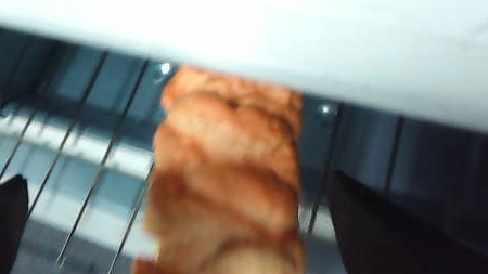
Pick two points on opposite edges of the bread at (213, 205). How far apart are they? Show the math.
True size ~ 4.9 cm
Endpoints: (146, 195), (297, 218)
Size in pixels = sqrt((297 - 146)**2 + (218 - 195)**2) = 153 px
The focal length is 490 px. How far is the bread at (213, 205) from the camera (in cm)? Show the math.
Distance from the camera = focal length * true size / size in pixels = 490 * 4.9 / 153 = 15.7 cm
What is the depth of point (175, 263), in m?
0.144
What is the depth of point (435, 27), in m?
0.074
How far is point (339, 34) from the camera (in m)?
0.078
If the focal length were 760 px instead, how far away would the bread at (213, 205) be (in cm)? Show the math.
Distance from the camera = focal length * true size / size in pixels = 760 * 4.9 / 153 = 24.3 cm
